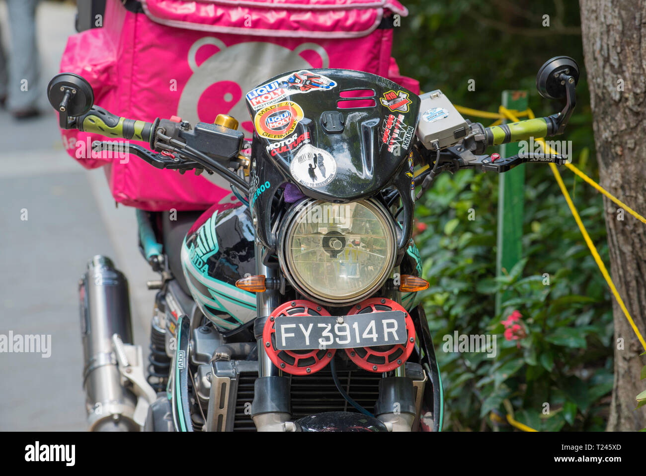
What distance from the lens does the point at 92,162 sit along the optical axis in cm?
528

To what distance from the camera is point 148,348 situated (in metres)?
8.01

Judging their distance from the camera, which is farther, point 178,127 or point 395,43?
point 395,43

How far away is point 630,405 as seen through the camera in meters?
5.10

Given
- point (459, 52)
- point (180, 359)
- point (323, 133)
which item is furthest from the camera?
point (459, 52)

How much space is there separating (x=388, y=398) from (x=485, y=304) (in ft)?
10.7

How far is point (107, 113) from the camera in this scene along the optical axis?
3.59 metres

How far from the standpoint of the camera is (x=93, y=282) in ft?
18.9

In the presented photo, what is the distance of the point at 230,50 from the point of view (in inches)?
191

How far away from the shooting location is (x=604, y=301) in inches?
253

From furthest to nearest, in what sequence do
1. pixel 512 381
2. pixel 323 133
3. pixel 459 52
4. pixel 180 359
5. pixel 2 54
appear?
pixel 2 54, pixel 459 52, pixel 512 381, pixel 180 359, pixel 323 133

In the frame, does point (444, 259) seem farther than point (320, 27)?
Yes

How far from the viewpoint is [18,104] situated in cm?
1538

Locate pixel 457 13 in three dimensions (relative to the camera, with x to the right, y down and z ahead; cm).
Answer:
(92, -153, 1000)

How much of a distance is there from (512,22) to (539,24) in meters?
0.95

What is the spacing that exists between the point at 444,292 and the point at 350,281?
338 centimetres

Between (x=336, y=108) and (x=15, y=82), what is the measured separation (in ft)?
41.5

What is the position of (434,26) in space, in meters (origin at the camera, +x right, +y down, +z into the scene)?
(0.80, -1.52, 10.53)

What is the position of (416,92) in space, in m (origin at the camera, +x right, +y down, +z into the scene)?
(0.32, -0.50, 5.01)

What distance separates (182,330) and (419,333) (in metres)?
0.76

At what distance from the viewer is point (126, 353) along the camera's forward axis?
546cm

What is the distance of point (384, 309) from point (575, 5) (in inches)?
296

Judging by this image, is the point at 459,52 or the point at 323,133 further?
the point at 459,52
